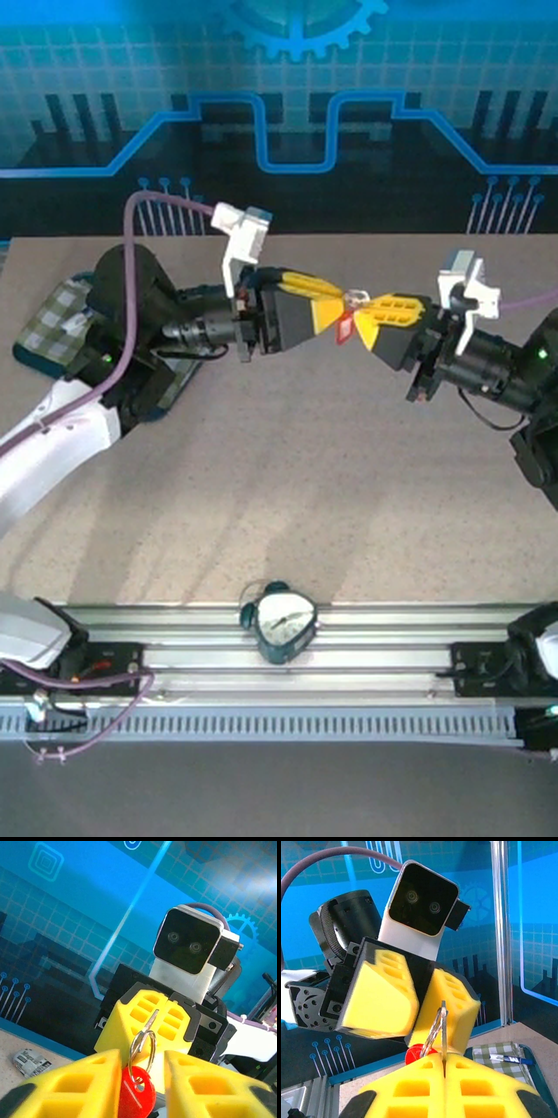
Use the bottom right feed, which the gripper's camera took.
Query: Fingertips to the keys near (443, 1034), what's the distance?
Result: The keys near (443, 1034) is 1.6 centimetres away.
